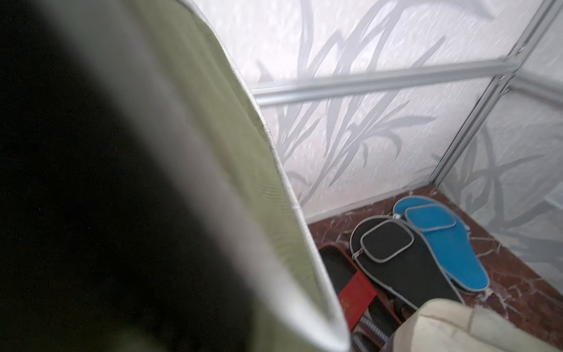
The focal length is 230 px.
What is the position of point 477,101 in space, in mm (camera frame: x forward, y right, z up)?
(718, 585, 206)

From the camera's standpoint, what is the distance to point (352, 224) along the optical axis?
701 mm

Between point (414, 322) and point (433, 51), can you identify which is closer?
point (414, 322)

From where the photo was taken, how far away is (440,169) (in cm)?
86.4

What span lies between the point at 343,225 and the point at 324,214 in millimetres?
62

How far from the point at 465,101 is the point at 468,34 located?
21.7cm

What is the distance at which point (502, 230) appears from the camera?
2.410 ft

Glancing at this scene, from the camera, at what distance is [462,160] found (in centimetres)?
80.7

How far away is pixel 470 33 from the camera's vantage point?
54.2 cm

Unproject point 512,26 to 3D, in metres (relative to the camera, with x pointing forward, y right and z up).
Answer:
(0.580, 0.550, 0.332)

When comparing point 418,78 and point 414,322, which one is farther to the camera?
point 418,78

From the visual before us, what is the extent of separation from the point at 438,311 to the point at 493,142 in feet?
2.20

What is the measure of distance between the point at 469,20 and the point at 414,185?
19.53 inches

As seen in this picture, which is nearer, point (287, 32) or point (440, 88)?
point (287, 32)

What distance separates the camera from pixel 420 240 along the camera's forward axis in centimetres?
61.9

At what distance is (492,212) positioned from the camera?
2.472 ft

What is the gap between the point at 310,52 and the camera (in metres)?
0.42
